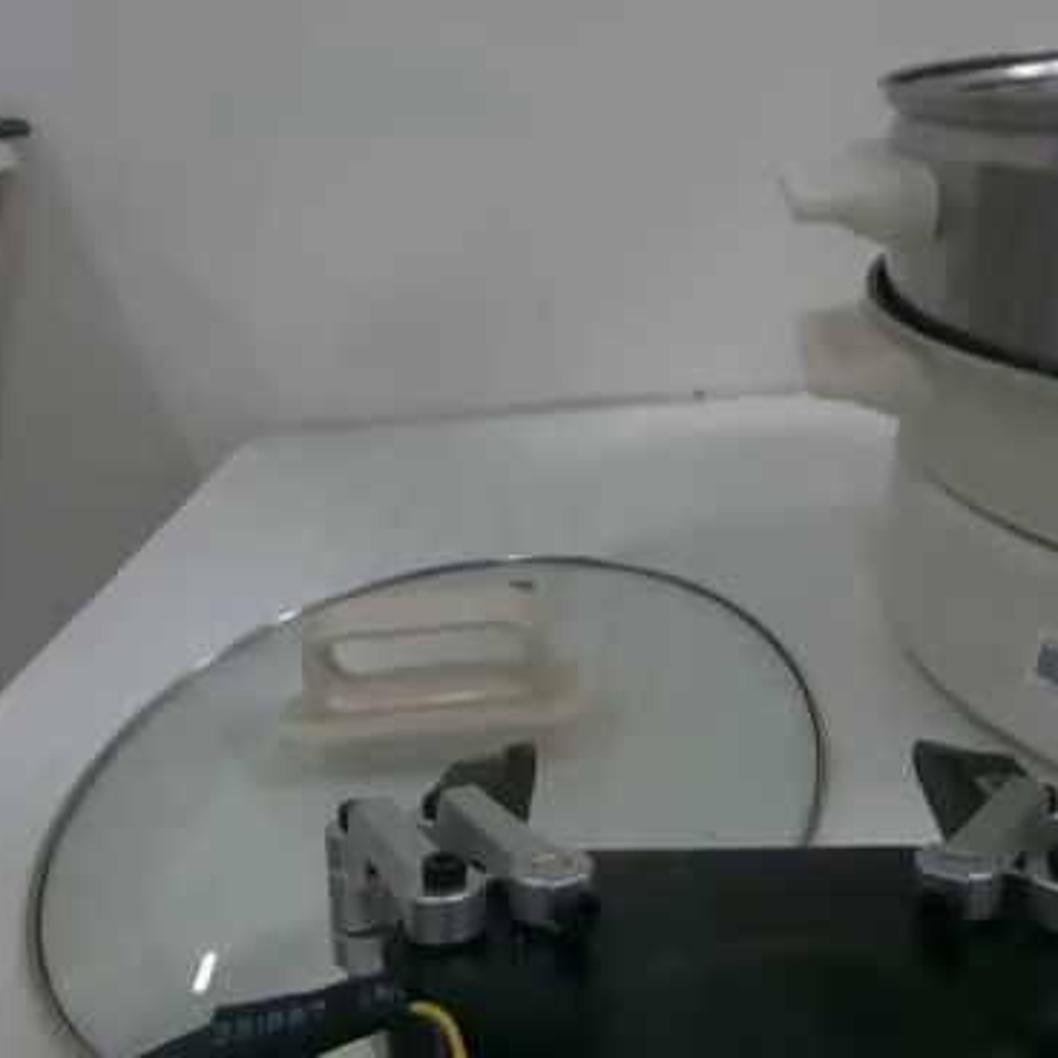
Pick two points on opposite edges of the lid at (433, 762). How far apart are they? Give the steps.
Actual size: about 29.8 cm
Edge pixels: (32, 890), (786, 650)
Size in the image = sqrt((786 - 32)^2 + (890 - 650)^2) = 791 px
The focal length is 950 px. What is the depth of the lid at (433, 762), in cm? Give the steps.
Depth = focal length * actual size / size in the image = 950 * 29.8 / 791 = 35.8 cm
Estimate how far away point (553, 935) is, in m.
0.150
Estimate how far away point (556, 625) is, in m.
0.448
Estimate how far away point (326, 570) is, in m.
0.521
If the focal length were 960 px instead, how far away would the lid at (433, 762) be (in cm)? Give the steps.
Depth = focal length * actual size / size in the image = 960 * 29.8 / 791 = 36.2 cm
